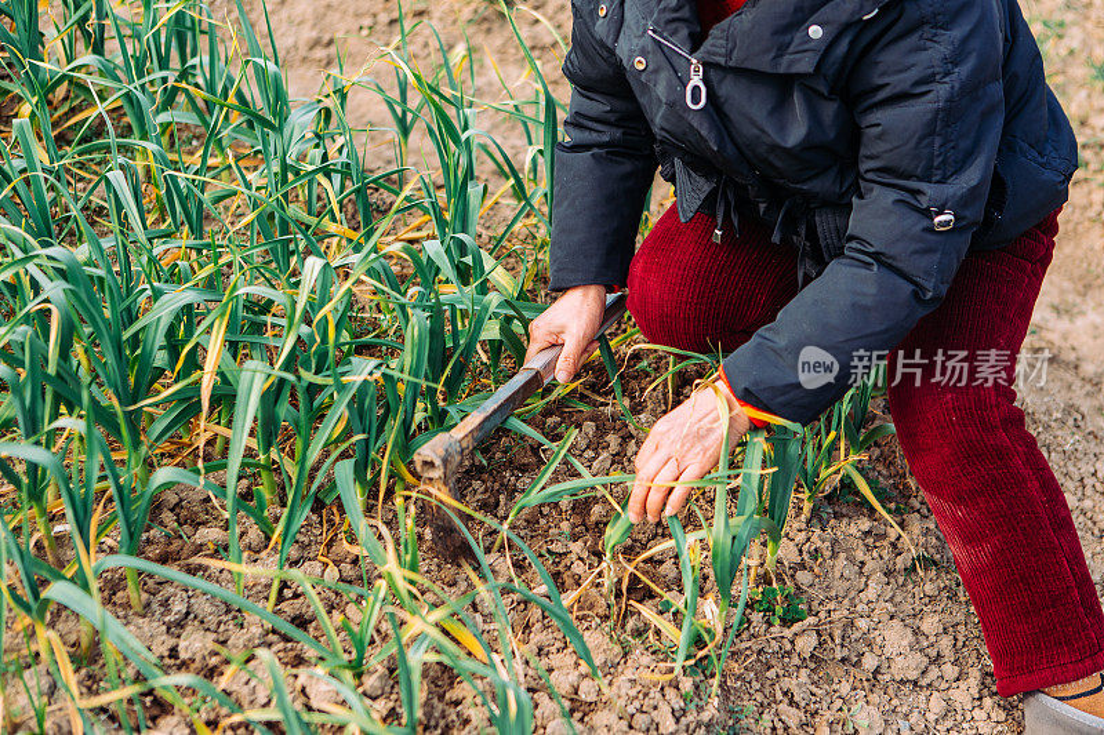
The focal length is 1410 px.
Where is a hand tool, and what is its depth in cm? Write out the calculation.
Location: (480, 426)
Opposite edges: (428, 504), (610, 294)
Span in the image = √((610 - 428)² + (504 - 294)²) = 278 px
Physical span ≈ 29.0 cm
Distance from the camera = focal length × physical span / span in the image = 1410 × 29.0 / 278 = 147.1 cm
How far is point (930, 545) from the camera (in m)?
1.67
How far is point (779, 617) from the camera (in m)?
1.54
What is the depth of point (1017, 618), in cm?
146.1
